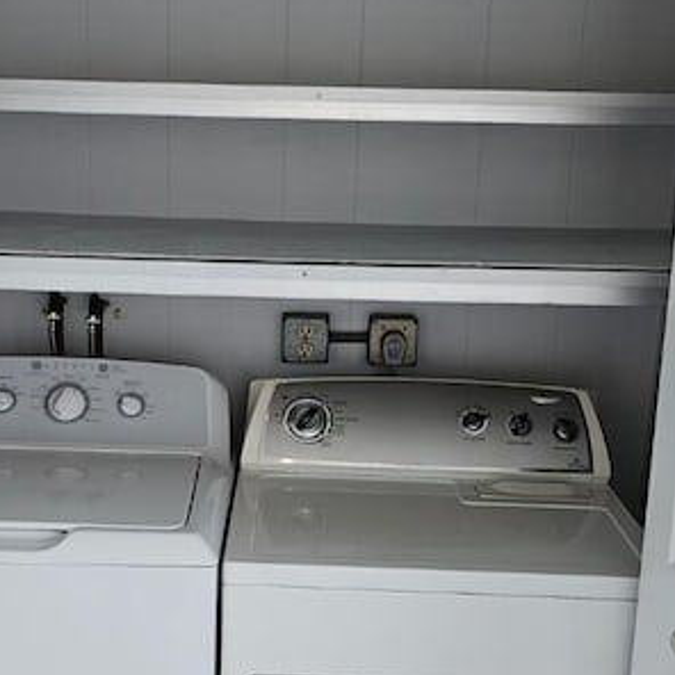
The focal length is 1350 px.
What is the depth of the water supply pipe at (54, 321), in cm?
247.1
